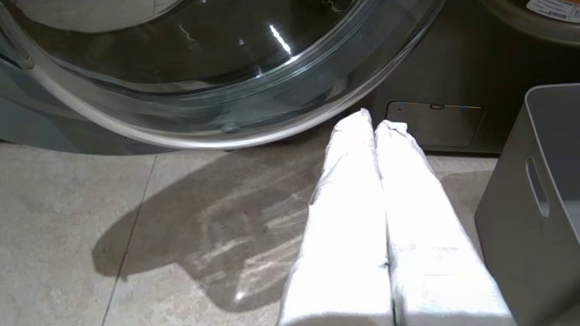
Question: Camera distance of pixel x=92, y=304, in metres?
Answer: About 0.787 metres.

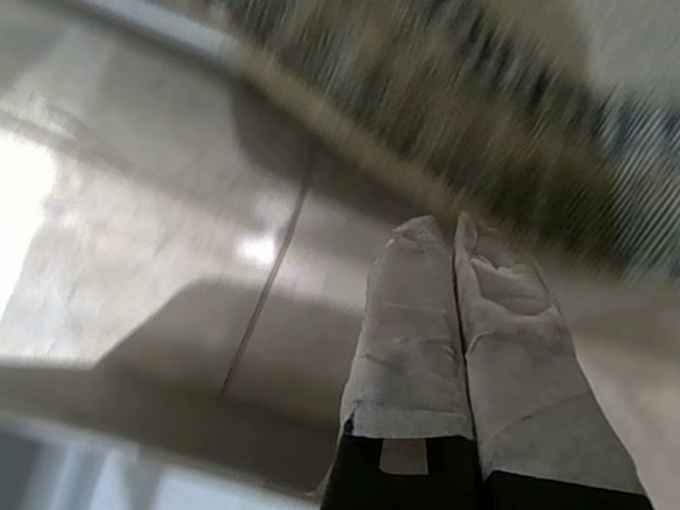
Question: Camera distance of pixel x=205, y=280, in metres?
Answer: About 0.471 metres.

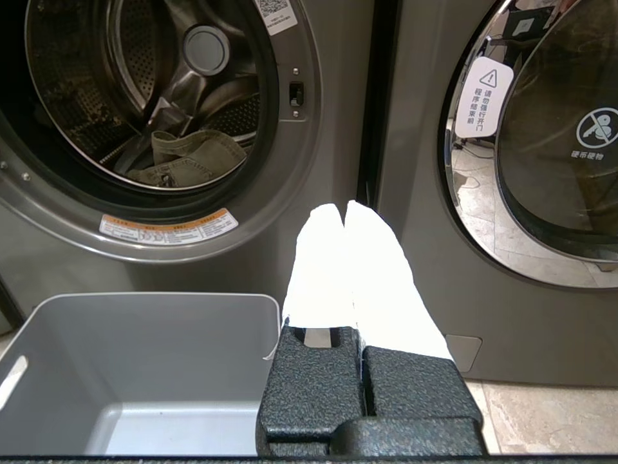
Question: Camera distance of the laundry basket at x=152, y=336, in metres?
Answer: About 0.724 metres.

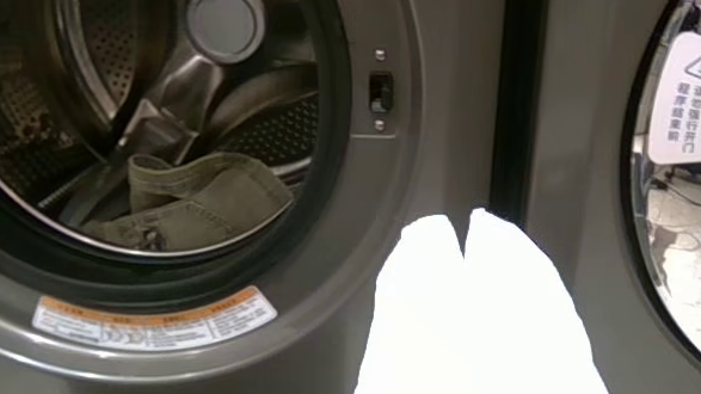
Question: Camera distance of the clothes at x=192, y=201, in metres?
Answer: About 0.886 metres.

